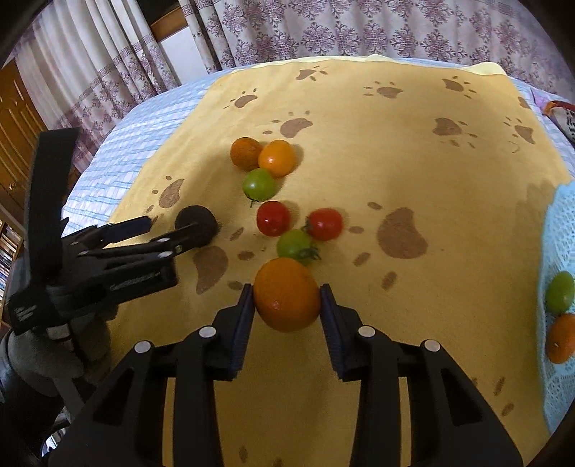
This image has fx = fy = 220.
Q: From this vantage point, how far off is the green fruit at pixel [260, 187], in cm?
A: Maybe 18.6cm.
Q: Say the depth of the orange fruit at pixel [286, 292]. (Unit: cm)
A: Depth: 10.5cm.
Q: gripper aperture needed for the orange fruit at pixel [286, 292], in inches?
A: About 1.3in, judging by the image.
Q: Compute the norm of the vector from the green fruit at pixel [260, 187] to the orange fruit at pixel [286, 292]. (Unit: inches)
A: I get 4.3in.
